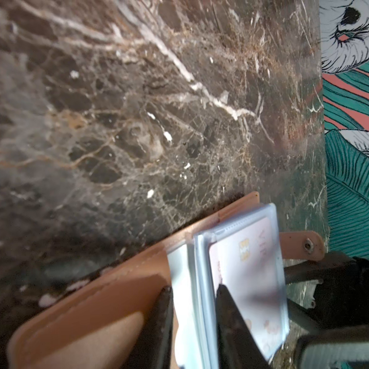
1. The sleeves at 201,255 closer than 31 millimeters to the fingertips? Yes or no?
yes
